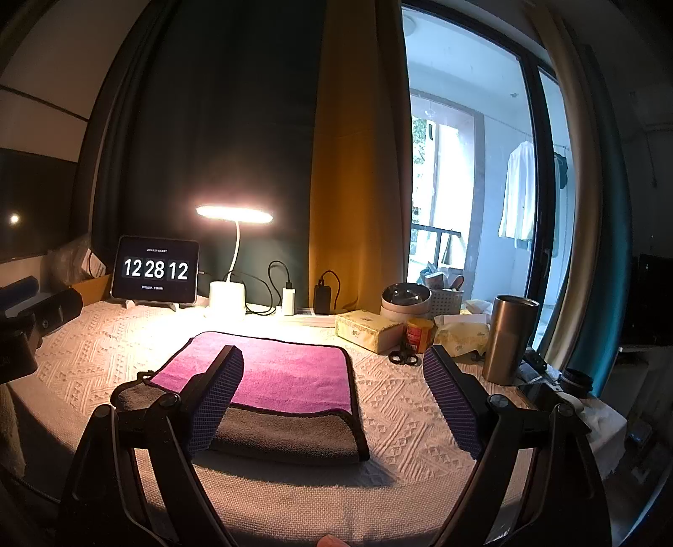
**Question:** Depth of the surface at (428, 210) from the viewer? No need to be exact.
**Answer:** 2.43 metres

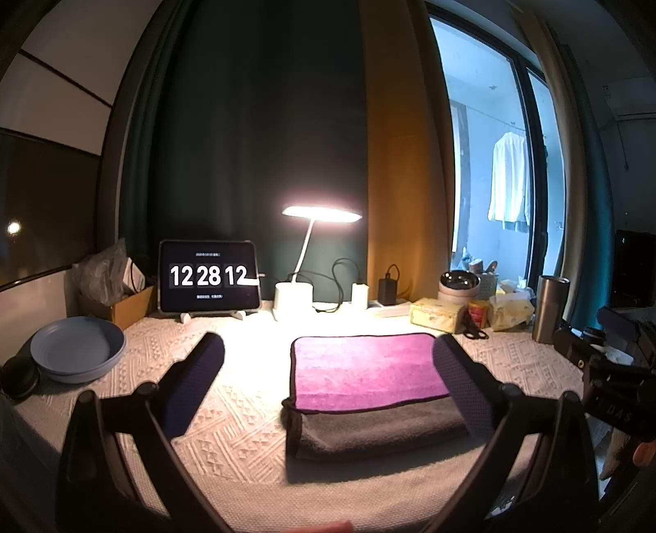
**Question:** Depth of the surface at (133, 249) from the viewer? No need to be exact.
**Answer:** 0.53 metres

